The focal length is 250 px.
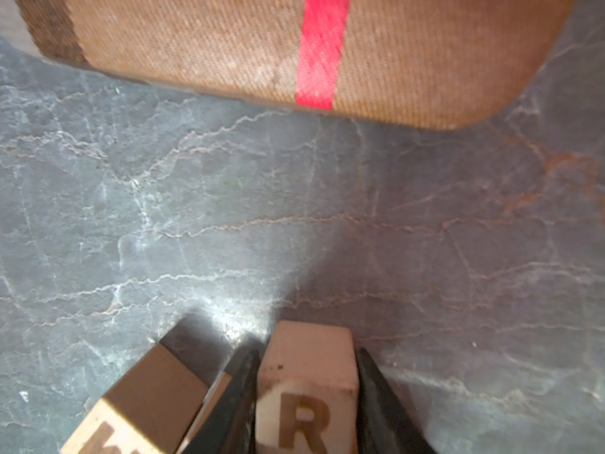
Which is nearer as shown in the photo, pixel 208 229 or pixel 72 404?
pixel 208 229

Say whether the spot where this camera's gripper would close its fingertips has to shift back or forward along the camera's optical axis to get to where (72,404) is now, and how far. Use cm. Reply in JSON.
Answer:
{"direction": "forward", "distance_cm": 3.0}

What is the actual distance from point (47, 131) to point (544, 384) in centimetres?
21.9

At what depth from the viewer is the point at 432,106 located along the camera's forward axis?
0.204ft

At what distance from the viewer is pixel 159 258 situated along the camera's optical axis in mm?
108

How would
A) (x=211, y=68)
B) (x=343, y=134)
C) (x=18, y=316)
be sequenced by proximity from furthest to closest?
(x=18, y=316), (x=343, y=134), (x=211, y=68)

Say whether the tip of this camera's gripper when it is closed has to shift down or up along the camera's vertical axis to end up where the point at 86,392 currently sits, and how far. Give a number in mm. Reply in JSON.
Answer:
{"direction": "down", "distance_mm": 25}

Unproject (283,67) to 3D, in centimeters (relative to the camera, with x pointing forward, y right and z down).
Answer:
(6.1, -0.5, -3.6)

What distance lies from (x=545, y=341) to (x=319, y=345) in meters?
0.085

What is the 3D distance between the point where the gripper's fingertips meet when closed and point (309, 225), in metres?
0.050

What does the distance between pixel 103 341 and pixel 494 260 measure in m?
0.168

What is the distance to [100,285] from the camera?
11.3 centimetres

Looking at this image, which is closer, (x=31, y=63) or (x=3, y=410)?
(x=31, y=63)

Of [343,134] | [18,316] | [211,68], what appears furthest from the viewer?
[18,316]

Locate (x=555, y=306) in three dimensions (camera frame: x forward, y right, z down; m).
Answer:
(0.093, 0.093, 0.027)

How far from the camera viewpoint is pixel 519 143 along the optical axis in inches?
3.38

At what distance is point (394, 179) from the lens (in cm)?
9.2

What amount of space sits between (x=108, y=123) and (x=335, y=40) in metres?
0.096

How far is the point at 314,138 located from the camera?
0.306 ft

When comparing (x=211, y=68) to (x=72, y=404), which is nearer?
(x=211, y=68)

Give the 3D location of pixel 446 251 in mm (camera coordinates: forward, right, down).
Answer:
(94, 54, 8)

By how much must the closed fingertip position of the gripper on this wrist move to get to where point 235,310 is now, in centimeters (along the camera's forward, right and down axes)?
(1.2, -2.9, -1.7)

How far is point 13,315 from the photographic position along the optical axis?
0.121m

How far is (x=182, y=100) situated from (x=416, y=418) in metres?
0.151

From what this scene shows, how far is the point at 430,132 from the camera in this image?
0.291 feet

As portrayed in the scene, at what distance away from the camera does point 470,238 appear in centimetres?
9.3

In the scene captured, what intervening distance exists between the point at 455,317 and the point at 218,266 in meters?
0.095
